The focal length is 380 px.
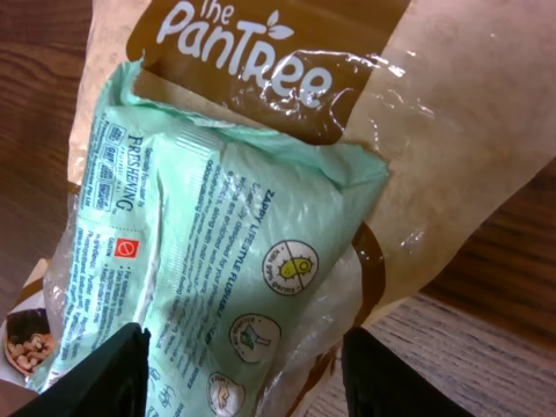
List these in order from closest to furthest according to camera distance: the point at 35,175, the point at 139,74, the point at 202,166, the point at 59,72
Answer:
the point at 202,166, the point at 139,74, the point at 59,72, the point at 35,175

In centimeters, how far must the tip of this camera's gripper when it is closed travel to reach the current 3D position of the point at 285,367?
1.3

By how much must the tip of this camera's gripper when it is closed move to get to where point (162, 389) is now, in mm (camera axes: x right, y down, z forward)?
(-26, 16, 8)

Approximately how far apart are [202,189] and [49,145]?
0.161 metres

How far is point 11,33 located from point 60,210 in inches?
4.11

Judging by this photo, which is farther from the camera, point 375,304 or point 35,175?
point 35,175

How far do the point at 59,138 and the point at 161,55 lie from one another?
0.119 metres

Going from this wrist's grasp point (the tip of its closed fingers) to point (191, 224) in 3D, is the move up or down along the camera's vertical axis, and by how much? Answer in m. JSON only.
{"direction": "up", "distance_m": 0.031}

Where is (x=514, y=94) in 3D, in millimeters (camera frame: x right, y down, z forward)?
(56, -27, 92)

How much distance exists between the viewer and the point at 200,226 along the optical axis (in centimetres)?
8.8

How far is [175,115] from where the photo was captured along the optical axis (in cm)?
9.0

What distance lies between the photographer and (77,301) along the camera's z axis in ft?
0.328

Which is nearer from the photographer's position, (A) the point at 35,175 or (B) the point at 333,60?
(B) the point at 333,60

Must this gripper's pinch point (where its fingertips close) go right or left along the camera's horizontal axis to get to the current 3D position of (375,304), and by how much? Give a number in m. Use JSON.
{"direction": "right", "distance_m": 0.032}

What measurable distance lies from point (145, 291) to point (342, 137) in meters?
0.067

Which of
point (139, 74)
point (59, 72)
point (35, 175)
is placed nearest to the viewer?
point (139, 74)

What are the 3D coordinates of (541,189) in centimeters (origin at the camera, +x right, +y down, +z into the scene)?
(6.3, -0.5, 9.3)

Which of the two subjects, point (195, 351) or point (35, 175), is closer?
point (195, 351)

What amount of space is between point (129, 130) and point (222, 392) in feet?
0.229

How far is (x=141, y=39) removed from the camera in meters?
0.110

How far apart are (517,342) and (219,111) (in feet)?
0.330

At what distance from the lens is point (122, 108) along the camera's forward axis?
3.54 inches

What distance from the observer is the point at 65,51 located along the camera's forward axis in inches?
7.01

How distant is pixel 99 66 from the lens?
117 mm

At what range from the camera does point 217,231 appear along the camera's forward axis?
0.087m

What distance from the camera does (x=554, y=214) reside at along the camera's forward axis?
0.093 metres

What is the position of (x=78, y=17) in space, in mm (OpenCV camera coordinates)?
(-94, -90, 169)
